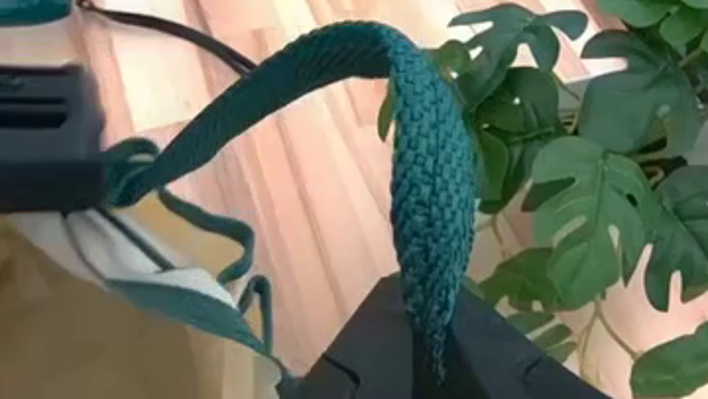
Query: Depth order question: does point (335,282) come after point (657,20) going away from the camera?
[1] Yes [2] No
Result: [1] Yes
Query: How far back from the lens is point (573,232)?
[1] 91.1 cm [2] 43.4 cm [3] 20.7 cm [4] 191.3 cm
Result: [3] 20.7 cm
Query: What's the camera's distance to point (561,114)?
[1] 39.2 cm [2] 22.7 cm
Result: [2] 22.7 cm
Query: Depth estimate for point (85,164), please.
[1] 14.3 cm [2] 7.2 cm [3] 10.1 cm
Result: [1] 14.3 cm
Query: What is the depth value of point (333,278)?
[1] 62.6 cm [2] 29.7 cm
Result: [2] 29.7 cm
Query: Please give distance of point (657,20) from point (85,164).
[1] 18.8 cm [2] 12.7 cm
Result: [1] 18.8 cm
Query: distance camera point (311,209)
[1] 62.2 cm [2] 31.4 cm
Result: [2] 31.4 cm
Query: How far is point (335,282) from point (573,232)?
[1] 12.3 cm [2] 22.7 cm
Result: [1] 12.3 cm
